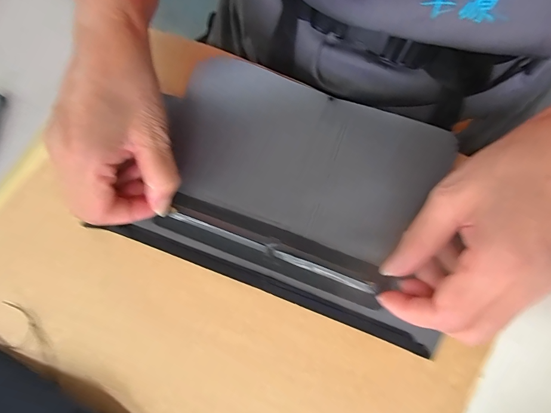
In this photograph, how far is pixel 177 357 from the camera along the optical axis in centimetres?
22.6

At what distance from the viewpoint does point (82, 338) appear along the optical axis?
23.8 centimetres

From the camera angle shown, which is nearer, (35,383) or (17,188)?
(35,383)

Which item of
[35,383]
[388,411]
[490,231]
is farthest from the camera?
[35,383]

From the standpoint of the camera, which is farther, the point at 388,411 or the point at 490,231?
the point at 388,411

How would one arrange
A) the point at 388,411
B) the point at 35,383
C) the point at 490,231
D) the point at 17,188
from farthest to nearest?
the point at 17,188, the point at 35,383, the point at 388,411, the point at 490,231

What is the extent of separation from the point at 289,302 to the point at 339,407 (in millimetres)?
70

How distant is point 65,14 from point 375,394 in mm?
547

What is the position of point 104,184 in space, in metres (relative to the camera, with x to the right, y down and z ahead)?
(-0.107, -0.014, 0.215)

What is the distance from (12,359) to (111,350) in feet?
0.23

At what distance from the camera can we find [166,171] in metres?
0.23

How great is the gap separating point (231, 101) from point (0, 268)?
0.699 feet

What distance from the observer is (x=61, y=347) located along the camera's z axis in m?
0.24

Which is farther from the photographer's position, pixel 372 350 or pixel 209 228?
pixel 209 228

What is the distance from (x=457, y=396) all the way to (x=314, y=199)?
0.16 meters

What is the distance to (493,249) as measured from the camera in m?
0.16

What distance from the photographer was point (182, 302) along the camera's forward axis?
23.9cm

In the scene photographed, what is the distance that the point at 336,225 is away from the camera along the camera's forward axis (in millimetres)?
238

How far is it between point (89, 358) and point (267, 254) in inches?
5.48

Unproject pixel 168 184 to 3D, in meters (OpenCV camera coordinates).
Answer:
(-0.074, -0.015, 0.238)

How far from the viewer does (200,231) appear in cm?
25.5

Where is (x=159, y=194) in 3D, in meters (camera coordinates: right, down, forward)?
(-0.081, -0.008, 0.239)

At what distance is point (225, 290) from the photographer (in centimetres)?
23.8
